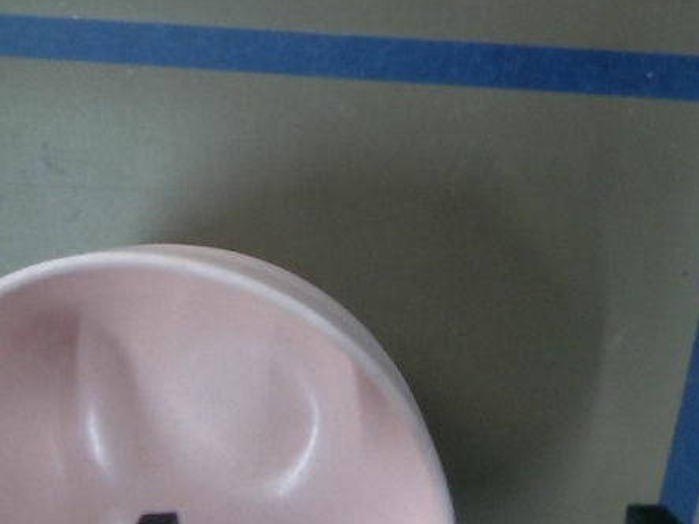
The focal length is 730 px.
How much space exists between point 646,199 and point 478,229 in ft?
0.129

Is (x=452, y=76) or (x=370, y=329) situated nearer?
(x=452, y=76)

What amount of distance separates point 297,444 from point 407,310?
4.6 centimetres

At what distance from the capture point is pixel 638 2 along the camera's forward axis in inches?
6.38

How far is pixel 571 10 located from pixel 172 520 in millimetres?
137

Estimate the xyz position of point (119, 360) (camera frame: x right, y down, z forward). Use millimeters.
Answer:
(-61, 26, 194)

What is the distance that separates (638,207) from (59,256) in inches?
5.83

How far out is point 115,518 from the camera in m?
0.197

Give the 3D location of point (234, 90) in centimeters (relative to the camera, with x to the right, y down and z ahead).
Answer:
(-2.8, -4.1, 17.7)

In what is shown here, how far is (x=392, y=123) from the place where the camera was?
175 millimetres

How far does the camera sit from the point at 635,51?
0.541ft

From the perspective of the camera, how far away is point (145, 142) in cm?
18.3

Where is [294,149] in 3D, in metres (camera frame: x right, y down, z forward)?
(-0.014, -0.028, 0.180)

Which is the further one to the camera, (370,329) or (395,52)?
(370,329)

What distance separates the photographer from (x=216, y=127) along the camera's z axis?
18.0 centimetres

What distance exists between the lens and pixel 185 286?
18.3cm

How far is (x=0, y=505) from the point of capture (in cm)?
17.7

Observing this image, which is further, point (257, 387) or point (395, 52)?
point (257, 387)

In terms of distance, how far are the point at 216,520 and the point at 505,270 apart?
0.104 m

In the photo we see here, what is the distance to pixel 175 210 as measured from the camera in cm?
18.8

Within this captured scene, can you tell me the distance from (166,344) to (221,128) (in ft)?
0.191
